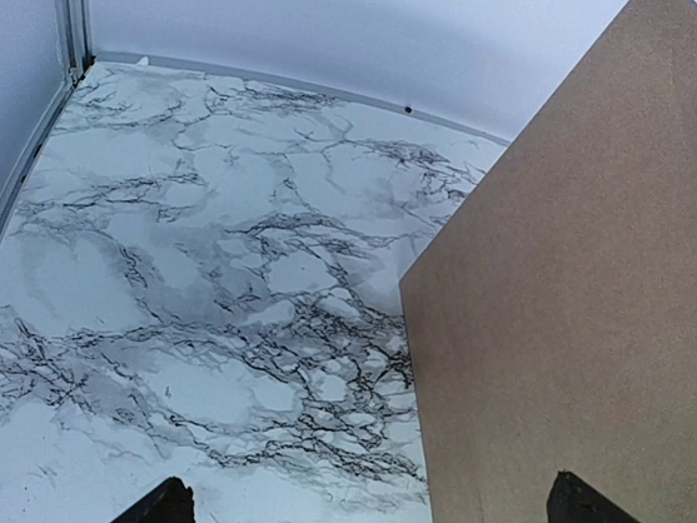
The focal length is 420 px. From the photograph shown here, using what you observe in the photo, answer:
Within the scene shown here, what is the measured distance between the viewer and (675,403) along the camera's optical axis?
123 mm

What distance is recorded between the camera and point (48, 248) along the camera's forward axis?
0.945 feet

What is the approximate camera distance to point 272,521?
247mm

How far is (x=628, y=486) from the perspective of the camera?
13.4 centimetres

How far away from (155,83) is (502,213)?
0.39 meters

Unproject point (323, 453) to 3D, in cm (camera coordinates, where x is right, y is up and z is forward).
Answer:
(-1.9, -13.7, 28.2)

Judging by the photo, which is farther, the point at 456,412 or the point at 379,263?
the point at 379,263

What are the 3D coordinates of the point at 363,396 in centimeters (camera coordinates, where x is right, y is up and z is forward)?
(1.1, -10.3, 31.3)

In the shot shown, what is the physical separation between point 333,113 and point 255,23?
0.470 feet

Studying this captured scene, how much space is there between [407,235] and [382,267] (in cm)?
4.9

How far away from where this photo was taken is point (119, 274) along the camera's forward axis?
0.982 ft

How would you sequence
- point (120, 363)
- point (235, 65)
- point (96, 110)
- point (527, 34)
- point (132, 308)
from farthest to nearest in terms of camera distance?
point (235, 65), point (527, 34), point (96, 110), point (132, 308), point (120, 363)

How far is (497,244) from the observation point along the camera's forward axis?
0.24 meters

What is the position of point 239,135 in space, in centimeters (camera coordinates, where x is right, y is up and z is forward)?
(-11.0, 12.7, 40.5)

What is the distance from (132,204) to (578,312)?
1.118 feet

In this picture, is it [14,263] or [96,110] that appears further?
[96,110]

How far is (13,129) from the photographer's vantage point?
333mm

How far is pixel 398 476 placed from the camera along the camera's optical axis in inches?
11.34

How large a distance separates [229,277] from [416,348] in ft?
0.53

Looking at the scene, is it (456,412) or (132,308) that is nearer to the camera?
(456,412)

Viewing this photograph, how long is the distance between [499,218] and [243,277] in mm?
201

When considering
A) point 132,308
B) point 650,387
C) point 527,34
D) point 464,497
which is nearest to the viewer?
point 650,387

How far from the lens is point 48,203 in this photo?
306 millimetres
